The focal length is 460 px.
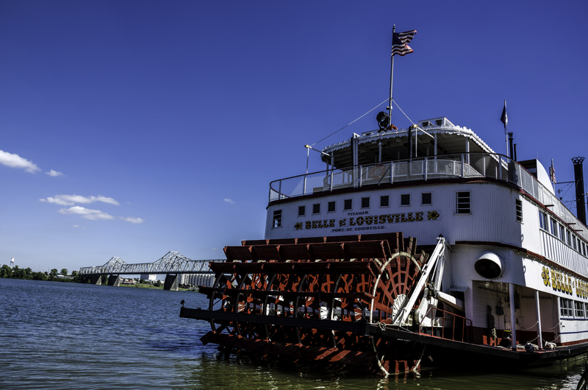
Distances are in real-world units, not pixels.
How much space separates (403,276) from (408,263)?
960 mm

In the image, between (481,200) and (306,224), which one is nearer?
(481,200)

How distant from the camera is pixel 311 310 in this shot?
49.1ft

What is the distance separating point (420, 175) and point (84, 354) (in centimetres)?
915

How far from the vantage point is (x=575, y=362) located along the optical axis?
1373 cm

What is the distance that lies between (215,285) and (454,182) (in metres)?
6.65

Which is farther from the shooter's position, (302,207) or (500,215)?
(302,207)

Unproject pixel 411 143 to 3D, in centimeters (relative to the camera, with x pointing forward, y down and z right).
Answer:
(1340, -152, 346)

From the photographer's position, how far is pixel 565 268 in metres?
13.4

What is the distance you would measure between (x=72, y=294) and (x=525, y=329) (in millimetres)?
46483

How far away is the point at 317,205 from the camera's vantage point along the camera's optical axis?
43.8 ft

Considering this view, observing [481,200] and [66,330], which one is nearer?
[481,200]

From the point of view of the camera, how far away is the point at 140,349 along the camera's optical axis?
464 inches

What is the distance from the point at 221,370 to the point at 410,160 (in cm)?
684

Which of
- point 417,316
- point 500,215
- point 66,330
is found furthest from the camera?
point 66,330

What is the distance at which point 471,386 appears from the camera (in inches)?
339

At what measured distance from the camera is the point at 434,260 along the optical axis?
991 cm

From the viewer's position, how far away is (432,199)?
11.3 metres

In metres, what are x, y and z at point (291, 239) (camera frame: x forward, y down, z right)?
(12.87, 1.25, -0.07)

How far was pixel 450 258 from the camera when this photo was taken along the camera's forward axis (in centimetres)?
1084

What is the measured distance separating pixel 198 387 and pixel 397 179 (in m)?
7.25

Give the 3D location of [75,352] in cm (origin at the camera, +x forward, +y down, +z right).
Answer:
(1052, 362, -503)

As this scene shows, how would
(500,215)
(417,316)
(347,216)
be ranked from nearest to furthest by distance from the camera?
(417,316) < (500,215) < (347,216)
